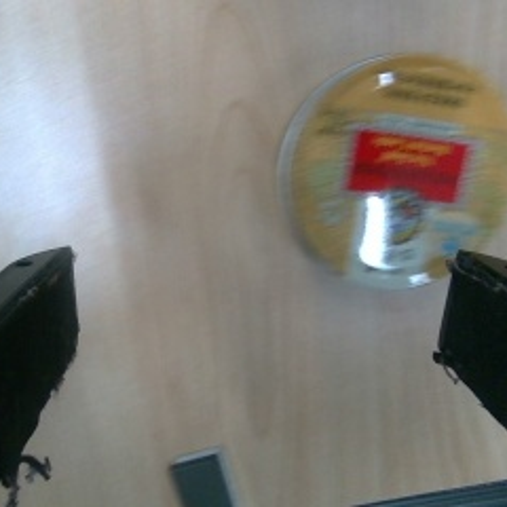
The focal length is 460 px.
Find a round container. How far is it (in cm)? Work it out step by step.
Pixel: (398, 153)
Opposite edges: (397, 55), (397, 288)
Size in pixels = 288 − 55 = 233 px
Physical size ≈ 6.9 cm
Distance = focal length × physical size / size in pixels = 460 × 6.9 / 233 = 13.6 cm
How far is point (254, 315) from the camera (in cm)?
16.8
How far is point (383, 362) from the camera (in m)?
0.179
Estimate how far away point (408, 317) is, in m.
0.174
